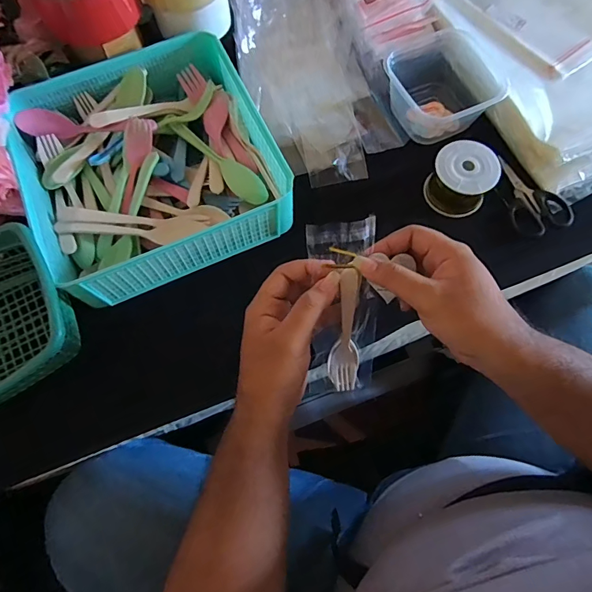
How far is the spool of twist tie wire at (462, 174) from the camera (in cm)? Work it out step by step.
Opposite edges: (479, 142), (445, 216)
True size ~ 9.1 cm
Apparent size = sqrt((479 - 445)**2 + (216 - 142)**2) = 81 px
Focal length ~ 410 px
Distance from the camera = focal length * true size / apparent size = 410 * 9.1 / 81 = 46.1 cm
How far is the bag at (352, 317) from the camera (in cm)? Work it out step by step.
Opposite edges: (341, 222), (343, 392)
True size ~ 15.6 cm
Apparent size = sqrt((343 - 341)**2 + (392 - 222)**2) = 170 px
Distance from the camera = focal length * true size / apparent size = 410 * 15.6 / 170 = 37.6 cm
